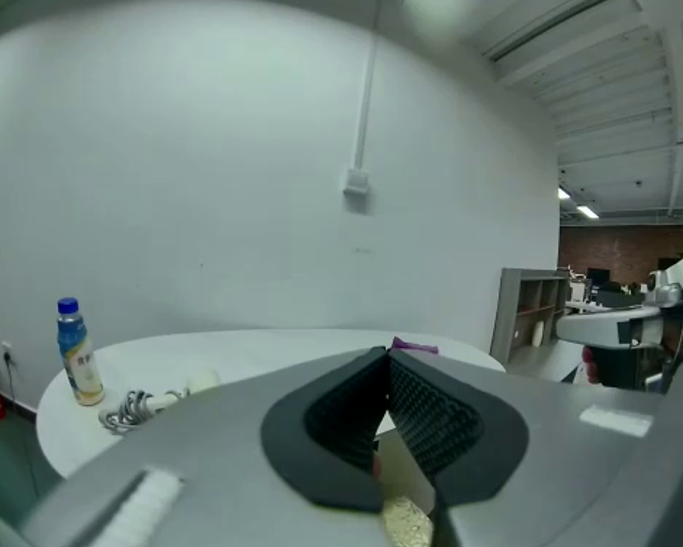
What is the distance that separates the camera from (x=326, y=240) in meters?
0.83

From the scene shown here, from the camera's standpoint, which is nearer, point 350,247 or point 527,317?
point 350,247

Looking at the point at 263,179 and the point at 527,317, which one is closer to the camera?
the point at 263,179

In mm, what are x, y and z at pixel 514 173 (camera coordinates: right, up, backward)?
(1152, 662, -1092)

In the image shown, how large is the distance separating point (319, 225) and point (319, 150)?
0.29 m

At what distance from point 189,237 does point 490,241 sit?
4.766ft

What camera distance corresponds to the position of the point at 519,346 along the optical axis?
4.277 ft

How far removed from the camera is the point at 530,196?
117.4 centimetres

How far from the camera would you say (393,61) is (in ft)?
2.51

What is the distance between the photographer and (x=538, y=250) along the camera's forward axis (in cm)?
127.7

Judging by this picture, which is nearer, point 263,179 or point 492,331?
point 263,179

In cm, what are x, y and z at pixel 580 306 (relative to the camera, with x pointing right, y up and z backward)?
(363.0, -68.1, -220.6)

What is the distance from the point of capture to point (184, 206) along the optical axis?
2.222 ft

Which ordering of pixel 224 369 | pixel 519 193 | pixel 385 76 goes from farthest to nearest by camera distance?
1. pixel 519 193
2. pixel 385 76
3. pixel 224 369

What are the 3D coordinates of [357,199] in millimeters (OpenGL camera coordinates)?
(58, 294, -838)

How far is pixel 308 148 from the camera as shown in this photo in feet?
2.48

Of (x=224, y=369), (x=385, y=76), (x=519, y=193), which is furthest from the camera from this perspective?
(x=519, y=193)

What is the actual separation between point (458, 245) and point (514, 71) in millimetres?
1379

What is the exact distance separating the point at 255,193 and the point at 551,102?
8.368ft

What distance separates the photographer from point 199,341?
65.8 cm

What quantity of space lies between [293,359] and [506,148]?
1676 mm

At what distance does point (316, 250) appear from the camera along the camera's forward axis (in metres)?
0.83

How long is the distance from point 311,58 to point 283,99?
24.8cm
